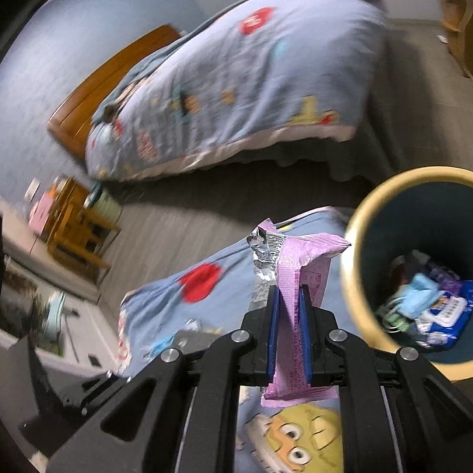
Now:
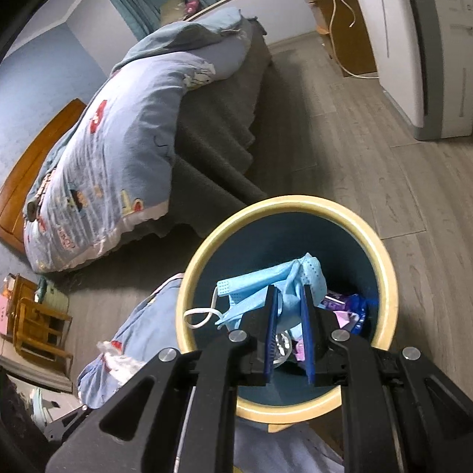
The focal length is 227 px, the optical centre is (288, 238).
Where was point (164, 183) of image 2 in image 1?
[361, 108]
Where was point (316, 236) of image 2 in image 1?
out of view
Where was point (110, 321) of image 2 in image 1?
[171, 240]
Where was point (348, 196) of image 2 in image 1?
hidden
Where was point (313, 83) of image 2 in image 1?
[433, 71]
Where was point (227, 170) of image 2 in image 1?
[385, 123]
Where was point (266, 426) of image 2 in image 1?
hidden
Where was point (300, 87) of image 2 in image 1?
[419, 70]
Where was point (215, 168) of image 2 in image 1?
[376, 117]
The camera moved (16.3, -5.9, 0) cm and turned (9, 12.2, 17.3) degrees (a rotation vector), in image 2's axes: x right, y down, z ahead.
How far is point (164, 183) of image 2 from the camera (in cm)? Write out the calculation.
Match in image 1: (361, 108)
Lens distortion: too large to triangulate
Depth by eye ≈ 27.5 cm
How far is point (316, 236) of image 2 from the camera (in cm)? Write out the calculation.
Match in image 1: out of view, so can't triangulate
Depth by eye ≈ 30.5 cm
